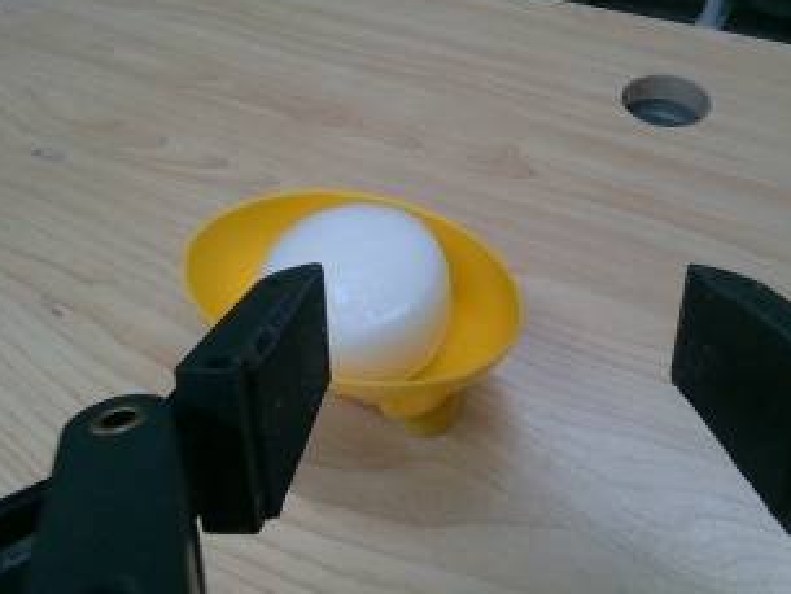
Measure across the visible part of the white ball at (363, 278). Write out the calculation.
Actual size ≈ 6.6 cm
Edges: (316, 213), (426, 363)
Size in the image = √((426 - 316)² + (363 - 213)²) = 186 px
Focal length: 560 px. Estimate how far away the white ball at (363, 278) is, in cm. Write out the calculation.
Depth = focal length · actual size / size in the image = 560 · 6.6 / 186 = 19.9 cm
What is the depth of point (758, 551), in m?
0.185
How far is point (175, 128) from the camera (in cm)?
34.7
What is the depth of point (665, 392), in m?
0.221
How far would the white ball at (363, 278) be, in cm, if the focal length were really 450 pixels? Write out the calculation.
Depth = focal length · actual size / size in the image = 450 · 6.6 / 186 = 16.0 cm
